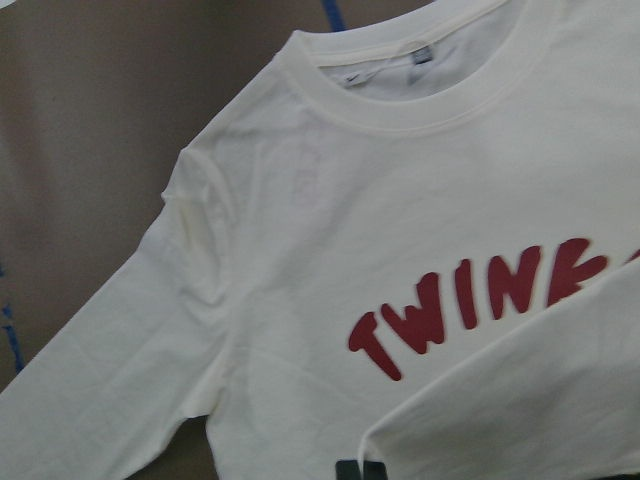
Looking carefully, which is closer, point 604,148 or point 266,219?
point 604,148

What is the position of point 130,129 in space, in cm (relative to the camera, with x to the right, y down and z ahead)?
(-16.7, -9.6, 40.5)

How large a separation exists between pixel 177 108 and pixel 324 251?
0.18 metres

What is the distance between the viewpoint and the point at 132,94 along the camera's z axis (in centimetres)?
40.6

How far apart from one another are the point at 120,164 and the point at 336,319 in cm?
23.7

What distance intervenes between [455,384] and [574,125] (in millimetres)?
195

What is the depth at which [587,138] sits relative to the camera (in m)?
0.28

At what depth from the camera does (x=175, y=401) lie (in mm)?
377

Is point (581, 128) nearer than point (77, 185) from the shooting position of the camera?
Yes

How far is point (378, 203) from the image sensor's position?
326 millimetres

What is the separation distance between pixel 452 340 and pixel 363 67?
7.96 inches

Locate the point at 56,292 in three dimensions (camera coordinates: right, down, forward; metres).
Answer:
(-0.244, 0.050, 0.425)

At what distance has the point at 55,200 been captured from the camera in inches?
16.94

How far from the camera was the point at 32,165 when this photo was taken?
0.44 meters

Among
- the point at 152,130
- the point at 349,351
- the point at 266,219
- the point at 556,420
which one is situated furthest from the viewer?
the point at 152,130

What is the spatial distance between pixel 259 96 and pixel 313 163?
0.07 m

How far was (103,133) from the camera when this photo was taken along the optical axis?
41.5cm

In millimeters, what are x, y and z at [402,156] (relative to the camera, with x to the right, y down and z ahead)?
(57, -57, 323)

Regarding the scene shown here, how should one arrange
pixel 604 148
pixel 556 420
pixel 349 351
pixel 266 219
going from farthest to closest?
pixel 266 219, pixel 349 351, pixel 604 148, pixel 556 420

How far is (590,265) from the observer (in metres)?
0.28

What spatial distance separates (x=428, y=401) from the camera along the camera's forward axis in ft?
0.61

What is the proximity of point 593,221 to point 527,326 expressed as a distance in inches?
5.12

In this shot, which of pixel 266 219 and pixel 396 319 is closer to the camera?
pixel 396 319
